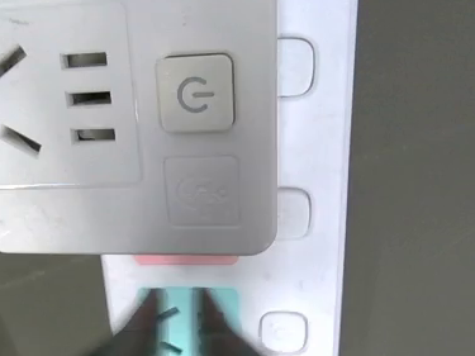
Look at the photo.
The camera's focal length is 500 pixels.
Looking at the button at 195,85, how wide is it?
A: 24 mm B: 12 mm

B

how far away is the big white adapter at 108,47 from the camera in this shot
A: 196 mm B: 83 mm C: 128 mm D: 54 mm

B

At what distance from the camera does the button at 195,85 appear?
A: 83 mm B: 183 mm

A

